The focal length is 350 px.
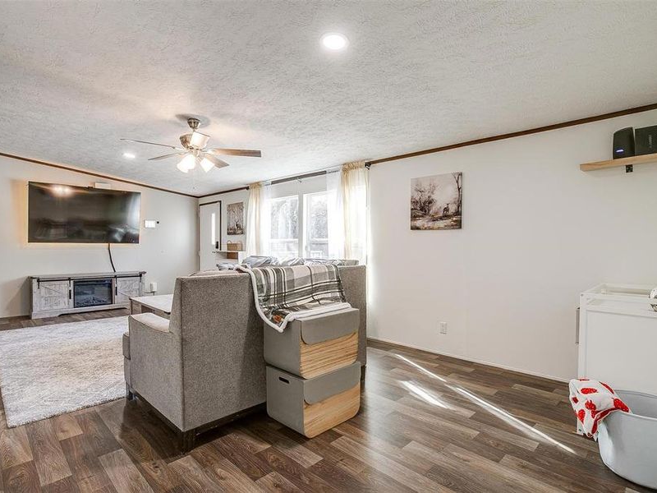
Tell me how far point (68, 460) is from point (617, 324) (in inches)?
128

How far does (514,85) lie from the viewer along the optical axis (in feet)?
8.41

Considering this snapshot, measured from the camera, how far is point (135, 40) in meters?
2.13

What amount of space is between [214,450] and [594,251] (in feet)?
10.8

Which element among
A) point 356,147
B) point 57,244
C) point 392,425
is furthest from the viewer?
point 57,244

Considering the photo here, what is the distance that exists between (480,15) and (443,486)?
7.83ft

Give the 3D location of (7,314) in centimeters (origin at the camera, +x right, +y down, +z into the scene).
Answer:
(-515, 109, 542)

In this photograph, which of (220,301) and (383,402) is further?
(383,402)

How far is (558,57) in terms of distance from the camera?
2188mm

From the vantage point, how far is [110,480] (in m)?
1.72

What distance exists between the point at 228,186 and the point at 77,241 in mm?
2795

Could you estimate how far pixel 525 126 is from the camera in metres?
3.29

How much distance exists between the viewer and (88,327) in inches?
191

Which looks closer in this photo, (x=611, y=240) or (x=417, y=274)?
(x=611, y=240)

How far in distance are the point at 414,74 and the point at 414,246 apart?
2.14 m

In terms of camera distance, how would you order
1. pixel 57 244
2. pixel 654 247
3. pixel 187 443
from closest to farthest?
pixel 187 443, pixel 654 247, pixel 57 244

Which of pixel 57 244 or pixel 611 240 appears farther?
pixel 57 244

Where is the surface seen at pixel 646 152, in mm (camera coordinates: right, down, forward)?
(2375, -704, 2728)

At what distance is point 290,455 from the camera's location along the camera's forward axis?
78.1 inches

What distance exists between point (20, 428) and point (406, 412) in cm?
256

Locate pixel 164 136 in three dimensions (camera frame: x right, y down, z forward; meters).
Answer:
(-1.88, -1.25, 3.94)

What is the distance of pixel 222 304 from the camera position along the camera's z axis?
7.05 ft

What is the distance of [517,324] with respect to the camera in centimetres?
346
